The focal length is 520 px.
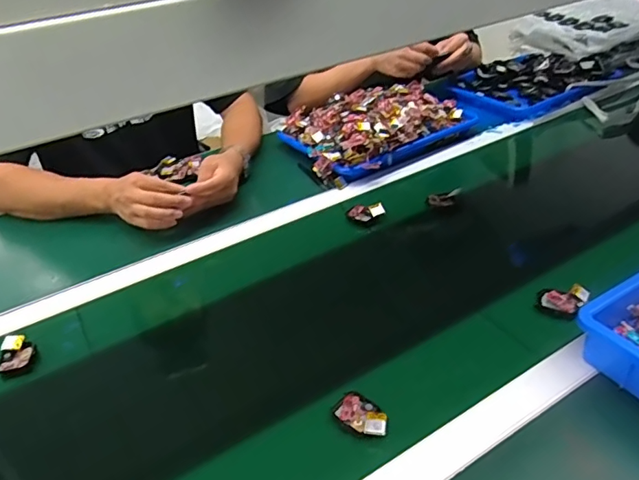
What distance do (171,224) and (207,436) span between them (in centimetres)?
63.2

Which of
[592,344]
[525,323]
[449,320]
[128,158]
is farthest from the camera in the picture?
[449,320]

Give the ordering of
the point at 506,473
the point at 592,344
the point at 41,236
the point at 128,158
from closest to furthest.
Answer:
the point at 506,473 < the point at 592,344 < the point at 41,236 < the point at 128,158

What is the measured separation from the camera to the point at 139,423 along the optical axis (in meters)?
1.14

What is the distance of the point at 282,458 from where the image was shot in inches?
18.99

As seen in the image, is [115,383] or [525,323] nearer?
[525,323]

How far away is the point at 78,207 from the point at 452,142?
668mm

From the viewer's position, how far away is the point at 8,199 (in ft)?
2.76

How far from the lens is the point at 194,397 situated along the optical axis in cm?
120.0

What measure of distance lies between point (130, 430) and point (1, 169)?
2.029ft

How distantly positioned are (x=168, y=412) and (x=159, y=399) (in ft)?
0.13

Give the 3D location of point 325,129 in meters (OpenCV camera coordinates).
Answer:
(0.010, -0.197, 0.920)

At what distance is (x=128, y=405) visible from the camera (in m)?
1.14

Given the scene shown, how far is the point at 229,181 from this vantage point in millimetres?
802

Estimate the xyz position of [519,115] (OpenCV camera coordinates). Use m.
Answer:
(0.403, -0.250, 1.040)

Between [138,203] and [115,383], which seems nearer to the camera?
[138,203]

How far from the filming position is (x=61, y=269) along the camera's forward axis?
2.573 ft

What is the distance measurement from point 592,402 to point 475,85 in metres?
0.87

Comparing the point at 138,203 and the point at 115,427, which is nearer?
the point at 138,203

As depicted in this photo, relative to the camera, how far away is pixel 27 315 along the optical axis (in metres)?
0.65

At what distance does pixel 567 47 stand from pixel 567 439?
3.501 ft

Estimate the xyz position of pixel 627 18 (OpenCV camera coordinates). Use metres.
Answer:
(0.745, -0.536, 1.245)

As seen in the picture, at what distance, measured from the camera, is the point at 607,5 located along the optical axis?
125.1 centimetres
